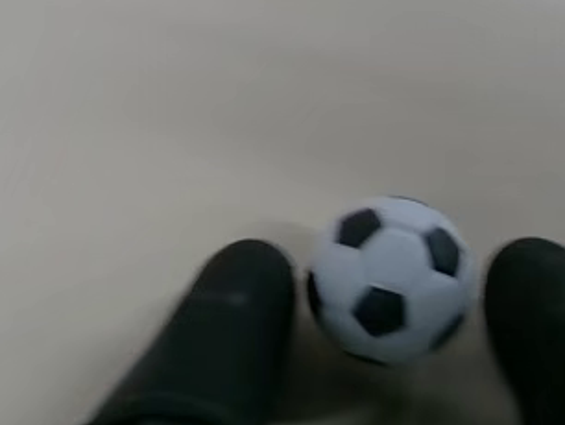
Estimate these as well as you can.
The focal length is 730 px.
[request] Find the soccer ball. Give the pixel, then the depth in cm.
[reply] (388,279), 9.4 cm
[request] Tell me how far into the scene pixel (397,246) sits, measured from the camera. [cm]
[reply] 9.4
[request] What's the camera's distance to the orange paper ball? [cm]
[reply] no orange paper ball in this image
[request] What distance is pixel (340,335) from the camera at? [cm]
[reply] 9.8
